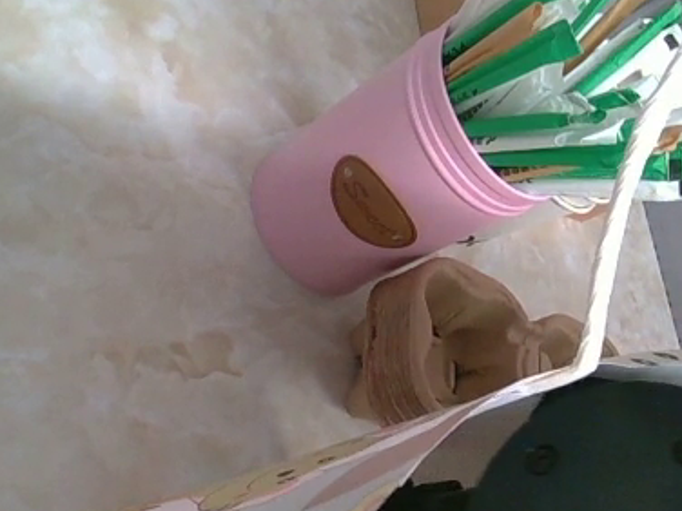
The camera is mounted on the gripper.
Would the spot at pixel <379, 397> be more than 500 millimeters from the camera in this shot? Nope.
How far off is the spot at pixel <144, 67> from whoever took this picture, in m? 0.425 meters.
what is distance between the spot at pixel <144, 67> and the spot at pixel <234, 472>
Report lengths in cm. 23.8 centimeters.
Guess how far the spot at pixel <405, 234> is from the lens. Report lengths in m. 0.383 meters.
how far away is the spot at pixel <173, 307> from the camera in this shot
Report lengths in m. 0.381 meters.
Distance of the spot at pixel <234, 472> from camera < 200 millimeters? Nope.
